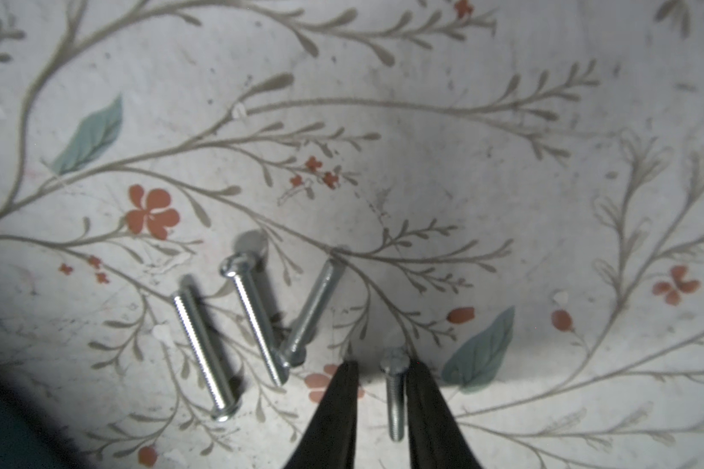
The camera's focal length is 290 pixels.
The gripper tips — how far from the long screw @ x=395, y=362 in cm? Tell me briefly.
Approximately 0.6cm.
